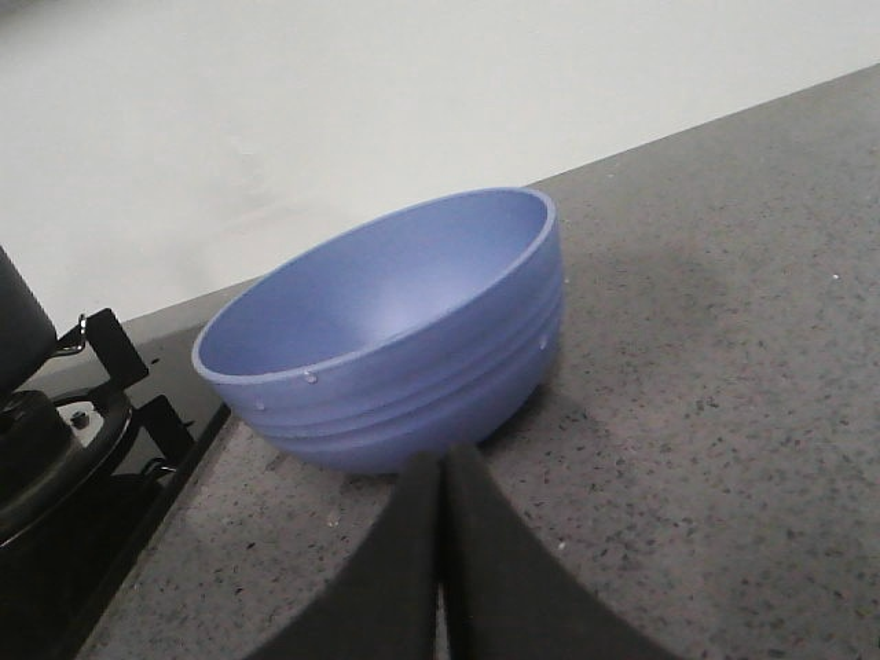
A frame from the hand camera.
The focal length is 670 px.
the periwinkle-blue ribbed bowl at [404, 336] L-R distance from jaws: 11 millimetres left
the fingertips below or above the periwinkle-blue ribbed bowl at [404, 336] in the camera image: below
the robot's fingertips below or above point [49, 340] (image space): below
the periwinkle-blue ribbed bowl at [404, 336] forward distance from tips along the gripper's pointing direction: 82 millimetres
